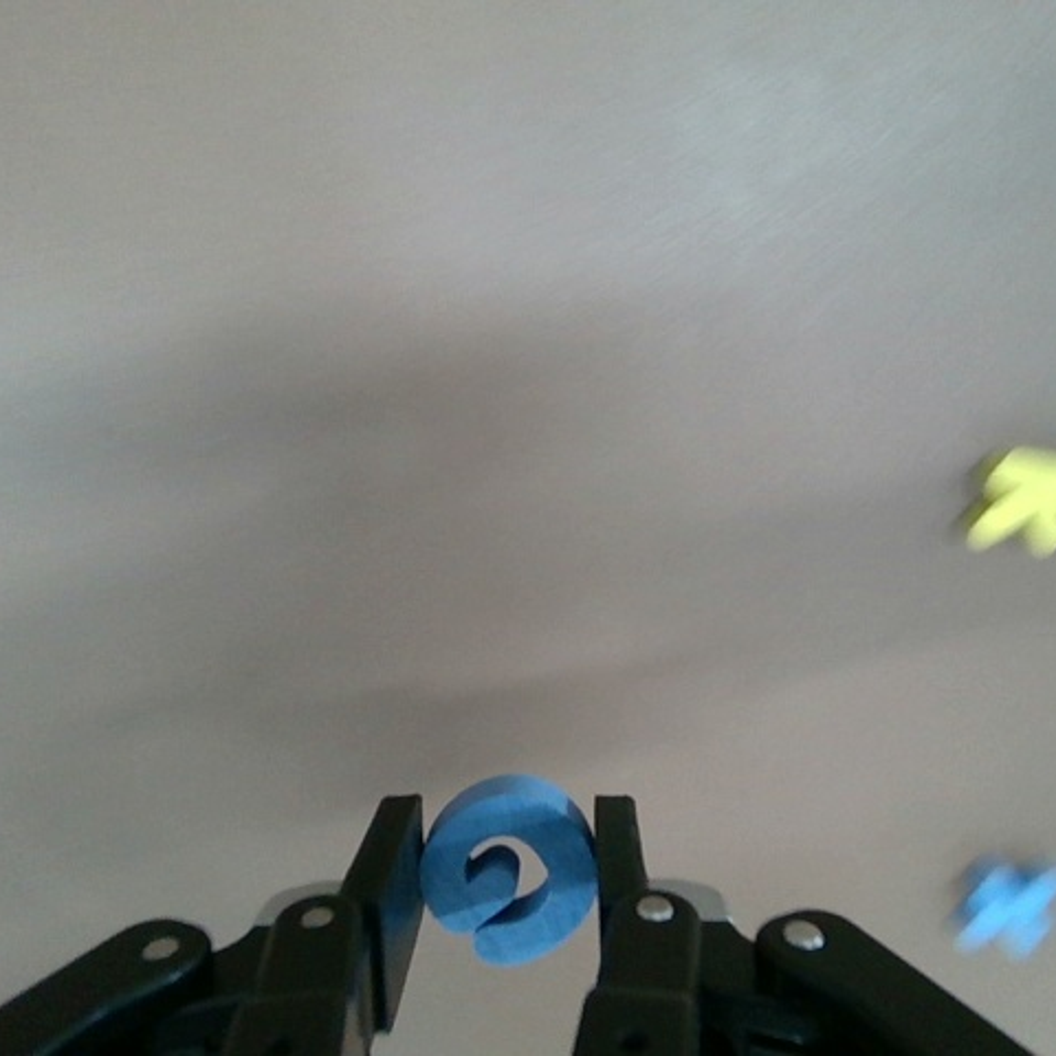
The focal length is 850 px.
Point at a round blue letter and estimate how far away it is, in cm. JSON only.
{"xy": [507, 872], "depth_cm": 15.9}
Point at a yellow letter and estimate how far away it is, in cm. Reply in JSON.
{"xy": [1039, 493], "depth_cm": 21.4}
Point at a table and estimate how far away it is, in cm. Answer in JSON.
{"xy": [291, 331], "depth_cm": 20.6}
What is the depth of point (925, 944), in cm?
26.0
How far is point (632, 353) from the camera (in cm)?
20.9
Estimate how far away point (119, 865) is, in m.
0.245
